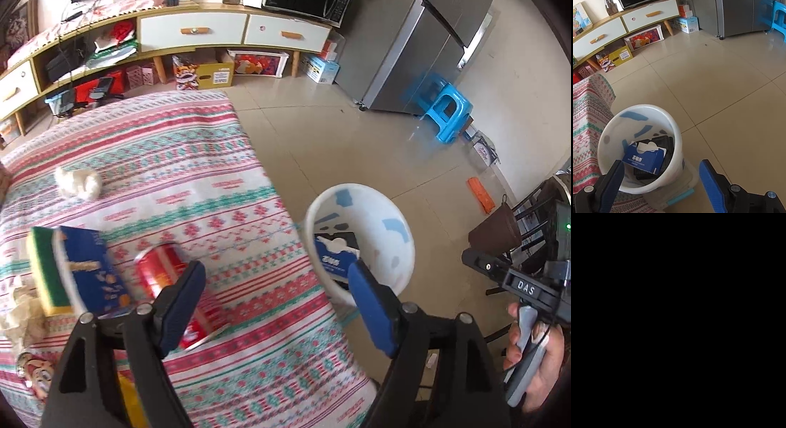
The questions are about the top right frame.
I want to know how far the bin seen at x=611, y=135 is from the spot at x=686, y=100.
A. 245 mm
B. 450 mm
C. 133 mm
B.
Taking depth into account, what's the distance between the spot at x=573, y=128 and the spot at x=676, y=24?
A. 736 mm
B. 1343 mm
B.
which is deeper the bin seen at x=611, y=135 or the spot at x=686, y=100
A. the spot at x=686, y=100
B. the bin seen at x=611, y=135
A.
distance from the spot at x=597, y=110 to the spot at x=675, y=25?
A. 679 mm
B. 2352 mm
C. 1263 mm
C.
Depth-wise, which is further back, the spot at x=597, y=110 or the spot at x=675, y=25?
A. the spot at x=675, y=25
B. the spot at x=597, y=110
A.
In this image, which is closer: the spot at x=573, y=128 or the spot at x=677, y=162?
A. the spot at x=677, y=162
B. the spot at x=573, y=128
A.
